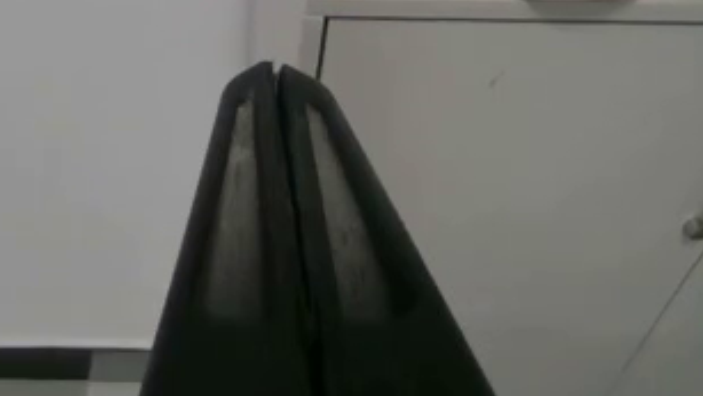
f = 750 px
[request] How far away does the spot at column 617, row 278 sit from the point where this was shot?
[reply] around 52.7 centimeters
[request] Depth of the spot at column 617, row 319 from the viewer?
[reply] around 56.2 centimeters
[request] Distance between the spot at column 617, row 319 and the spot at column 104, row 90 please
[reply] around 47.9 centimeters
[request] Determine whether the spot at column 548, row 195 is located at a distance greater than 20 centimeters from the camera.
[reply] yes
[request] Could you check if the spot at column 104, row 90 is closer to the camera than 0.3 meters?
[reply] no
